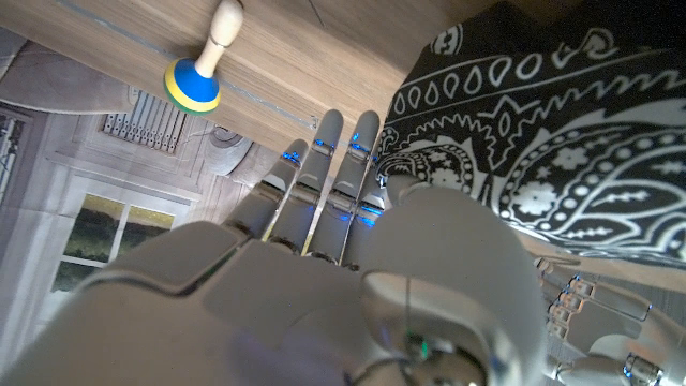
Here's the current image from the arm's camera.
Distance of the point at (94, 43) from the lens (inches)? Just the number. 13.5
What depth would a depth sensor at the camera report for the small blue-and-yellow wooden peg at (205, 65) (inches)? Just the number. 9.0
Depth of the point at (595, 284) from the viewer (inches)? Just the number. 12.0
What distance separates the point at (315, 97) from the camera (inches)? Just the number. 10.5
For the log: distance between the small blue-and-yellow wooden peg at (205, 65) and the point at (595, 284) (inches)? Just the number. 20.1
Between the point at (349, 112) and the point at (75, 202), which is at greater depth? point at (75, 202)
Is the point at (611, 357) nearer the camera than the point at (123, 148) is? Yes.
